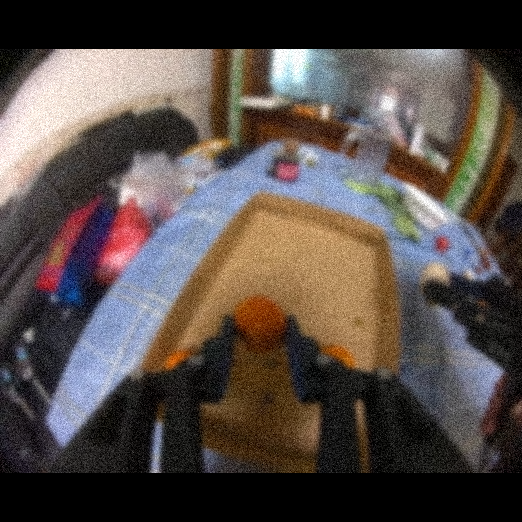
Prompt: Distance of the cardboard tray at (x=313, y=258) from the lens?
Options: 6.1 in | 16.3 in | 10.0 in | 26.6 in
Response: 10.0 in

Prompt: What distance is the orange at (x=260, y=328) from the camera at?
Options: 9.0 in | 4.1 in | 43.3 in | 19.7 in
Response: 4.1 in

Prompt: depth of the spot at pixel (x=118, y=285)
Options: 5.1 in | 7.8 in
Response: 7.8 in

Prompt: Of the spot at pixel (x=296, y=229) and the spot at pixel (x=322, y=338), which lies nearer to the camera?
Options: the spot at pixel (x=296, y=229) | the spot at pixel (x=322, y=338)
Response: the spot at pixel (x=322, y=338)

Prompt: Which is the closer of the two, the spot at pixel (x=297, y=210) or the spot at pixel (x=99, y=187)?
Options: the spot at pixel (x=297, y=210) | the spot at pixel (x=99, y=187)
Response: the spot at pixel (x=297, y=210)

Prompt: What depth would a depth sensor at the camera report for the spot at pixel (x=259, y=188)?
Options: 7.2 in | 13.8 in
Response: 13.8 in

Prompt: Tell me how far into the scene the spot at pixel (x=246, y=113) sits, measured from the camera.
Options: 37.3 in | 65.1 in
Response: 37.3 in

